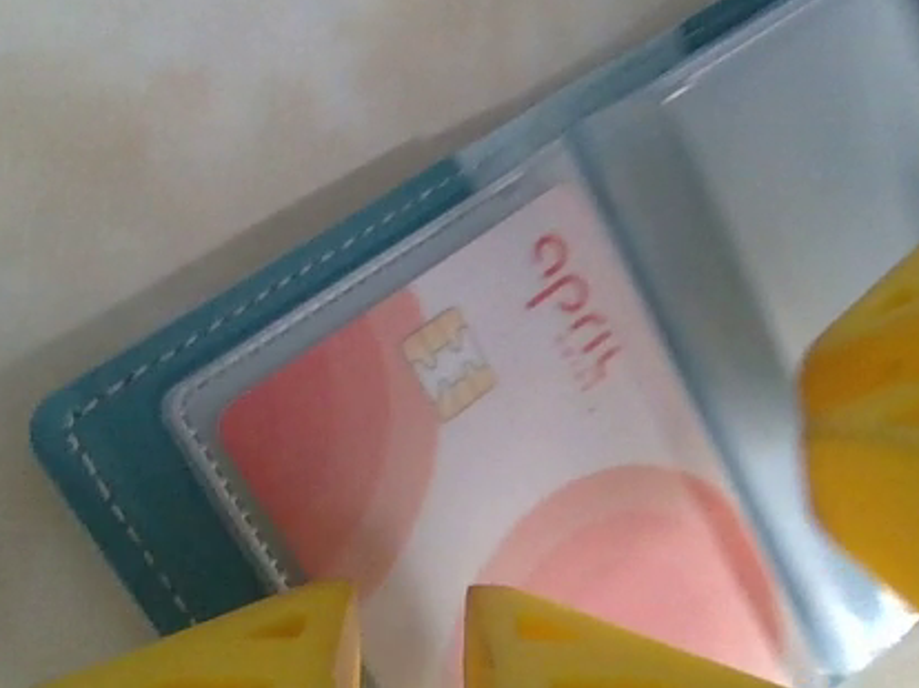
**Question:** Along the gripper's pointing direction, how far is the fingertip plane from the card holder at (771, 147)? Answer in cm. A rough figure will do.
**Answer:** 5 cm

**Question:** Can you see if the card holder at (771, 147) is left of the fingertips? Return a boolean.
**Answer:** false

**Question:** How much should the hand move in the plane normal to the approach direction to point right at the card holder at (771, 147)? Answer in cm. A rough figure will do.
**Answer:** 5 cm to the right / 4 cm up

